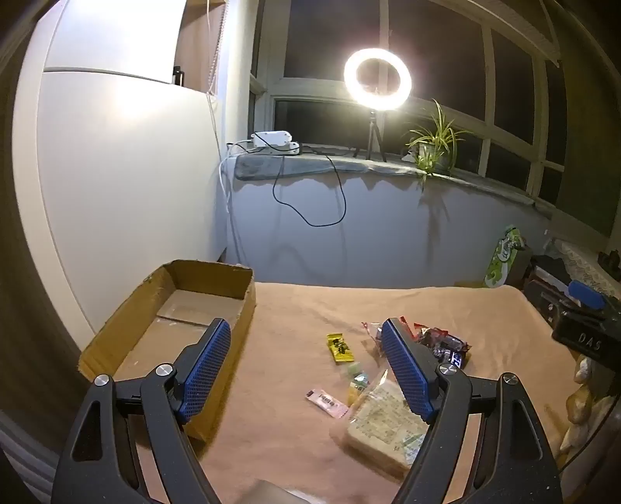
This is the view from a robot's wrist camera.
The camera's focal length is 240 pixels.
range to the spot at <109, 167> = 23.5 cm.
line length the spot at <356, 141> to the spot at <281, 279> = 100.2 cm.
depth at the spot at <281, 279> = 90.5 cm.
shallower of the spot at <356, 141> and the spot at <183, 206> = The spot at <183, 206>.
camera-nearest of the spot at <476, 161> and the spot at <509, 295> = The spot at <509, 295>.
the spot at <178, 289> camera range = 38.9 cm.
